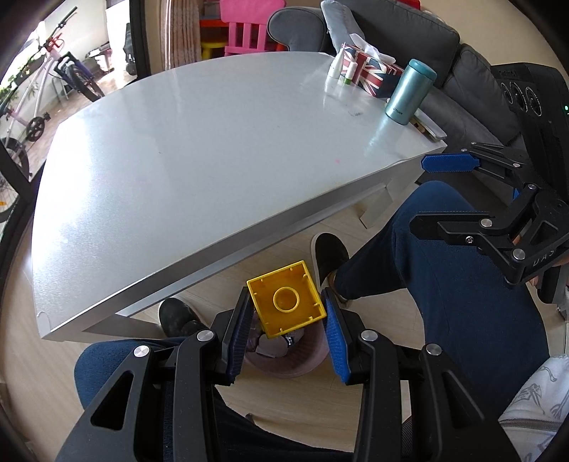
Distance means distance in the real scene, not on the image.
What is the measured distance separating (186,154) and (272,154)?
12.1 cm

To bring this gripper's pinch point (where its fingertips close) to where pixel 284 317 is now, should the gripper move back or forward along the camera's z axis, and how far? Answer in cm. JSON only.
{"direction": "back", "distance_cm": 2.8}

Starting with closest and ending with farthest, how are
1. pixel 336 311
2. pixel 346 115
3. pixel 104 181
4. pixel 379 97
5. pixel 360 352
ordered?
pixel 360 352
pixel 336 311
pixel 104 181
pixel 346 115
pixel 379 97

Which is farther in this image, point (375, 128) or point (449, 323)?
point (375, 128)

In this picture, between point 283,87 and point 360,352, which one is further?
point 283,87

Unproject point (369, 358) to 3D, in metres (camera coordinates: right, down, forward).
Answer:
(0.030, 0.043, 0.069)

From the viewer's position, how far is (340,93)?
41.0cm

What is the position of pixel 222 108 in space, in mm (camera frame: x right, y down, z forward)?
(-112, -231, 317)

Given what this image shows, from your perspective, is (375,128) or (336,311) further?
(375,128)

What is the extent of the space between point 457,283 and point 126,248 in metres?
0.37

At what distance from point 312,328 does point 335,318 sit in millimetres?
488

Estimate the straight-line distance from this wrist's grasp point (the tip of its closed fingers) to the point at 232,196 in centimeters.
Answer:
15.5

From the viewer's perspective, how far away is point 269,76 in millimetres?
396

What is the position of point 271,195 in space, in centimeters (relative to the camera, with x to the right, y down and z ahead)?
(-1.9, -5.4, 25.2)

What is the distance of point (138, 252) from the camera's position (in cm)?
19.6

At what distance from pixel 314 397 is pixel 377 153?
0.66 m

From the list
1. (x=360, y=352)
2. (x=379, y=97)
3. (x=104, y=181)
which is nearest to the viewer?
(x=360, y=352)

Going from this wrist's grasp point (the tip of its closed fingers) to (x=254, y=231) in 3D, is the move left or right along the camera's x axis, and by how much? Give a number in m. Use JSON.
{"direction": "left", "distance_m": 0.037}

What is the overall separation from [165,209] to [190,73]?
408mm

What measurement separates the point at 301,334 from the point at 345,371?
55.5 cm

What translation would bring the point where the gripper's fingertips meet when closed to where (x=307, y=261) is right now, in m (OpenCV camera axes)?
(0.067, 0.033, 0.588)

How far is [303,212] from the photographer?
11.22 inches

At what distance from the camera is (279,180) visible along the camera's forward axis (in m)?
0.26

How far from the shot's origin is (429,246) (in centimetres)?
23.0

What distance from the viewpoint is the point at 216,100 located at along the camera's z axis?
32.7 centimetres

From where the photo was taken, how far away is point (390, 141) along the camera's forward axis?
1.164 ft

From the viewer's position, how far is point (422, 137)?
401mm
